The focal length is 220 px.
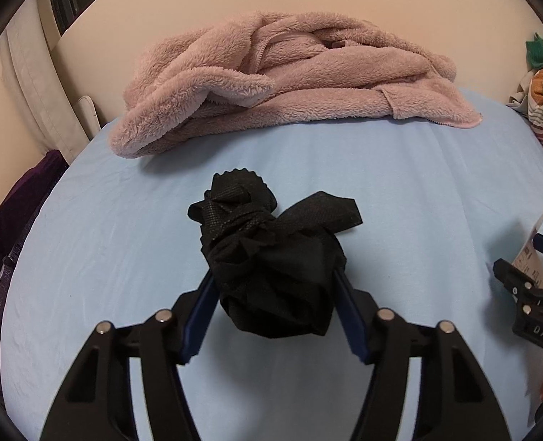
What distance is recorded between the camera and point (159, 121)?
171mm

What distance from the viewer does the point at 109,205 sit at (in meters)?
0.269

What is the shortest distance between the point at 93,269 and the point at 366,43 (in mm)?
533

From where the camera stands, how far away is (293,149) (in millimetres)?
247

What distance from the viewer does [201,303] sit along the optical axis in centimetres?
8.9

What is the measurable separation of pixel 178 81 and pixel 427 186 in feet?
0.860

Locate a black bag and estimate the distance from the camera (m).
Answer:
(274,267), 0.103 m

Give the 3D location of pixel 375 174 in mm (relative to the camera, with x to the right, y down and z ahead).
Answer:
(105, -47, 202)

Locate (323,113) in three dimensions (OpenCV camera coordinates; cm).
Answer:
(6.8, -13.9, 25.6)

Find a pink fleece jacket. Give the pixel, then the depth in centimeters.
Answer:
[292,81], 26.0 centimeters

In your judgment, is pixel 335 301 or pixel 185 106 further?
pixel 185 106

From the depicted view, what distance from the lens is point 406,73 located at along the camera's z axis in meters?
0.251

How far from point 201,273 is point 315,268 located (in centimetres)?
11.0

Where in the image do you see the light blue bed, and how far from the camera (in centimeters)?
(112, 235), 22.9 centimeters

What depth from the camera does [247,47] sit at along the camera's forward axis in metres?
0.221

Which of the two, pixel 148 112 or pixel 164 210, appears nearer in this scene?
pixel 148 112

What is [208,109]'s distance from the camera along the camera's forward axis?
275 millimetres

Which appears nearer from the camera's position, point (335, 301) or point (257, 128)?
point (335, 301)

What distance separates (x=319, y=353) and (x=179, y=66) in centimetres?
27.8

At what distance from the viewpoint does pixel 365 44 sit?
0.261m
